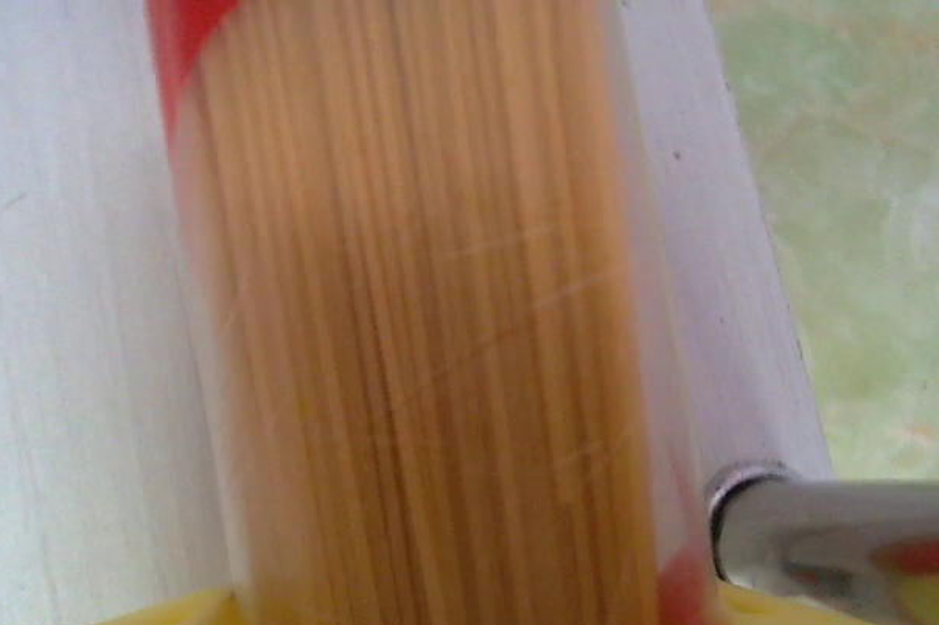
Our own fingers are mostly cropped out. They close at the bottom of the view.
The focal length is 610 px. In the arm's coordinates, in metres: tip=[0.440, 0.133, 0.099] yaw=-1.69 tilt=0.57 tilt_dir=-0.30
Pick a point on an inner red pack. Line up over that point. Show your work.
Inner red pack: pixel (457, 450)
Spot straight below the gripper: (457, 611)
Error right in the image ≈ -0.002 m
Error up in the image ≈ 0.025 m
Image right, in the arm's axes = (cos(yaw), sin(yaw)) = (cos(-1.69), sin(-1.69)) = (-0.119, -0.993)
Image up, in the arm's axes = (-sin(yaw), cos(yaw)) = (0.993, -0.119)
Move = error right × image right + error up × image up = -0.002 × (-0.119, -0.993) + 0.025 × (0.993, -0.119) = (0.025, -0.001) m
New position = tip + move = (0.440, 0.133) + (0.025, -0.001) = (0.465, 0.132) m
Length of the move = √(0.025² + (-0.001)²) = 0.025 m
Lined up already (within 0.02 m)? 0.025 ≥ 0.02, so no
